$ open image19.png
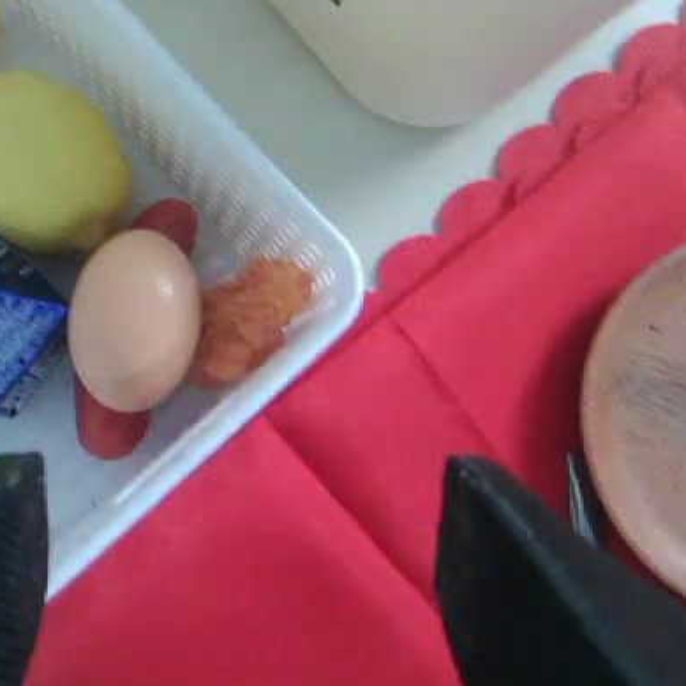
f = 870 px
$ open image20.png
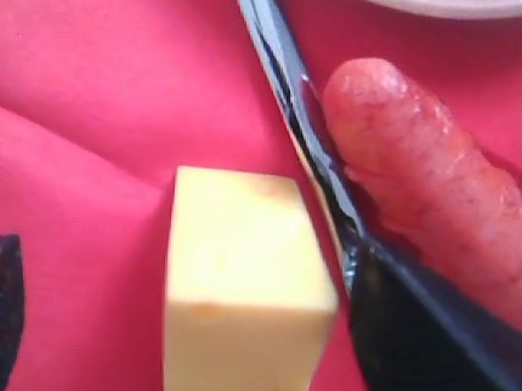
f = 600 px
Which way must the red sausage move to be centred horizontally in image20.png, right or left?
Left.
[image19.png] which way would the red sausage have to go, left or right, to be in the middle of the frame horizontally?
Right.
